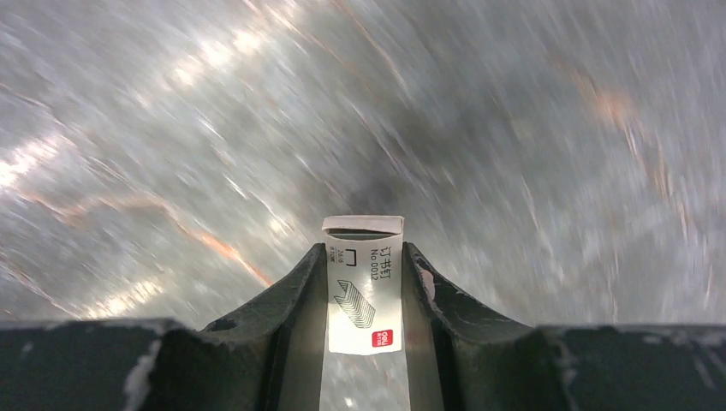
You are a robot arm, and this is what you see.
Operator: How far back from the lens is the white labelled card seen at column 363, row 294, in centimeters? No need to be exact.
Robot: approx. 14 cm
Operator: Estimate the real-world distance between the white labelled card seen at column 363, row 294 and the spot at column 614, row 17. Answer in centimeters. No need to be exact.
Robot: approx. 14 cm
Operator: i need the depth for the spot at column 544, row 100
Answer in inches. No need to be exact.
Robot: approx. 6 in
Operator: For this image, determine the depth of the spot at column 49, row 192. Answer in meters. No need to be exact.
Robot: approx. 0.15 m
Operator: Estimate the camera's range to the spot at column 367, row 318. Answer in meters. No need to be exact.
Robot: approx. 0.14 m
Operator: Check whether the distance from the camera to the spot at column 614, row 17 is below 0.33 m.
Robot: yes
